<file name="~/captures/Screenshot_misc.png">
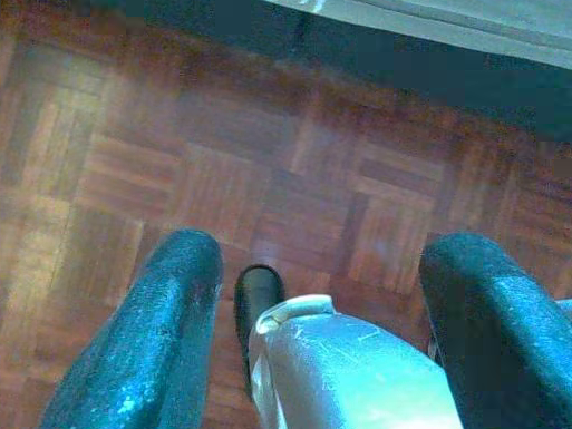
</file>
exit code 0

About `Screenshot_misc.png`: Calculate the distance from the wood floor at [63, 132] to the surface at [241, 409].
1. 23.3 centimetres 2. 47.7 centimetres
2
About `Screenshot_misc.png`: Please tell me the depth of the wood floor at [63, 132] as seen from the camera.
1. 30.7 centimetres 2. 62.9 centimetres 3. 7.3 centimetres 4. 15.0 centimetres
2
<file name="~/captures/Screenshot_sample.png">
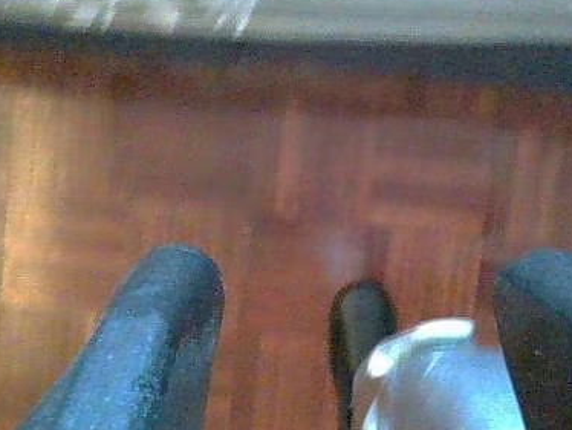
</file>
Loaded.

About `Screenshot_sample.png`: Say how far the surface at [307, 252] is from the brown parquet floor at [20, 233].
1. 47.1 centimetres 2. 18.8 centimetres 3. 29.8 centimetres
3
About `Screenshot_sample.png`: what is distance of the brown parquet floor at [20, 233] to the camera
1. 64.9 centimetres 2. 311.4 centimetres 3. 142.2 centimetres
1
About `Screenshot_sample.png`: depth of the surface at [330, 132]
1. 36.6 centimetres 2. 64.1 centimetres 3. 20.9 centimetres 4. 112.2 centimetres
2
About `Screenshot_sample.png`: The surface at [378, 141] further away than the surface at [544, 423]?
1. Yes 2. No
1
